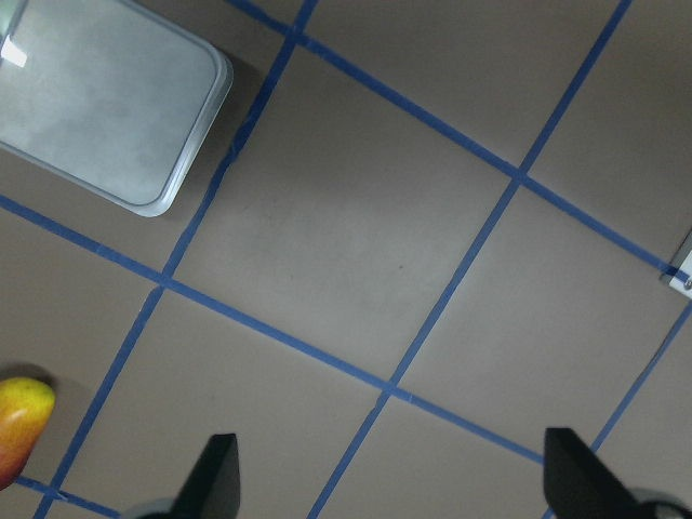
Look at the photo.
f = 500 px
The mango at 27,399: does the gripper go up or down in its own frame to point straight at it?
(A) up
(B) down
B
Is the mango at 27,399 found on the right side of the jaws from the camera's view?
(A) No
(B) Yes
A
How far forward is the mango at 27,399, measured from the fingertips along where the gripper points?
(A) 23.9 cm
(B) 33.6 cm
A
